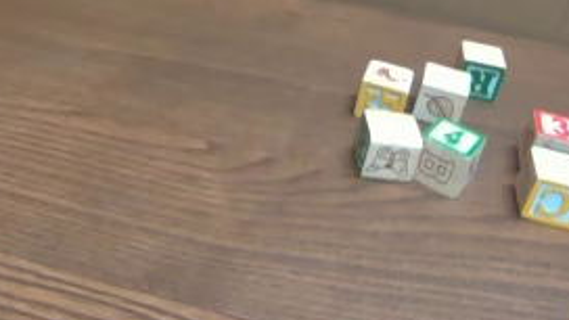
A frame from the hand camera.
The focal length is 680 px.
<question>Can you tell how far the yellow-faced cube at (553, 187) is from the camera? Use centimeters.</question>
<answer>Roughly 37.2 cm</answer>
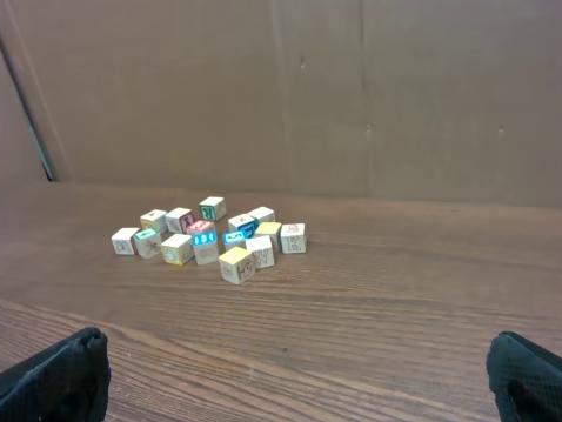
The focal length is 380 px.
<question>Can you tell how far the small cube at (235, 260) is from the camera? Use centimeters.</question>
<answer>Roughly 45.2 cm</answer>
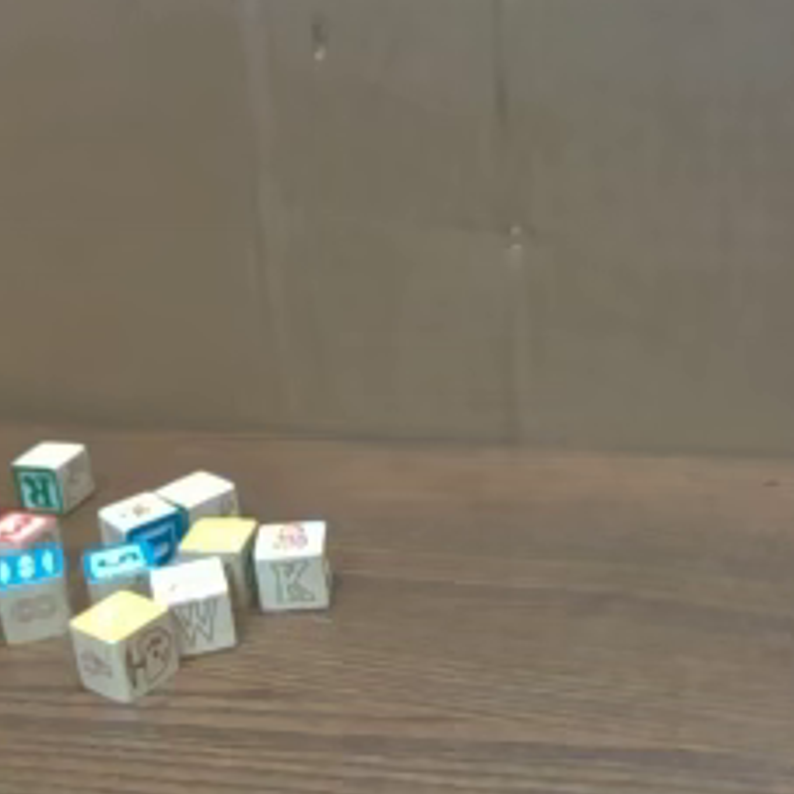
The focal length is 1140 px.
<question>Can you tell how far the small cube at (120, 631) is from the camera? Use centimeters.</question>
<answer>Roughly 45.2 cm</answer>
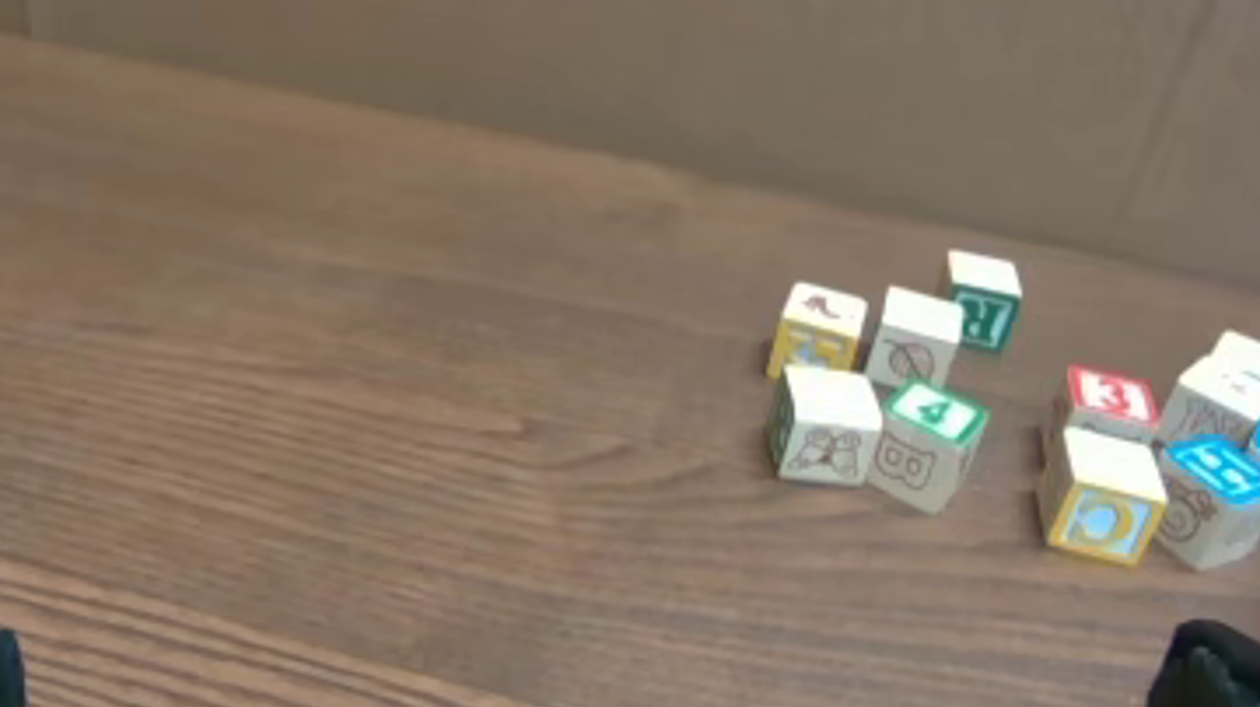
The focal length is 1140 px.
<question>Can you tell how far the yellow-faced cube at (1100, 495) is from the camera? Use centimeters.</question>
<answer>Roughly 37.2 cm</answer>
